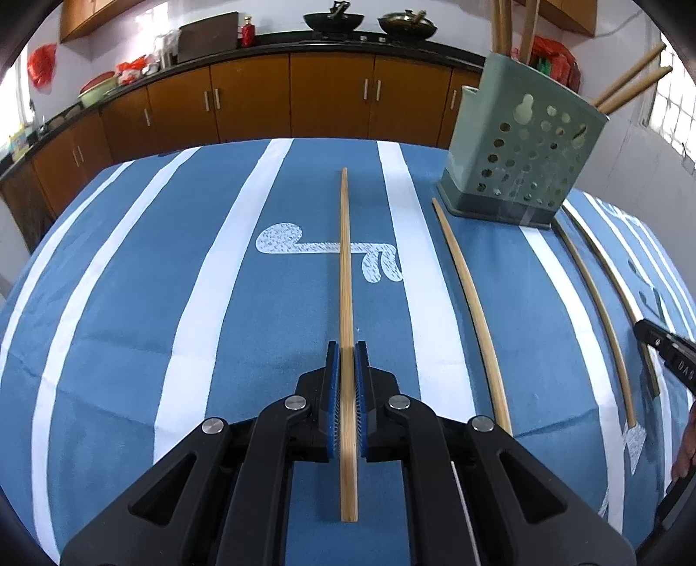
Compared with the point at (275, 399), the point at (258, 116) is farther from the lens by 945 millimetres.
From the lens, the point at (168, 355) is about 120 millimetres away.
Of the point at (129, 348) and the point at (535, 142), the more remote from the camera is the point at (535, 142).
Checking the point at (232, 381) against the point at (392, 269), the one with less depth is the point at (232, 381).
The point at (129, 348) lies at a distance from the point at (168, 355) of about 32 millimetres.
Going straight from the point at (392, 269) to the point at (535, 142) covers 158 millimetres.
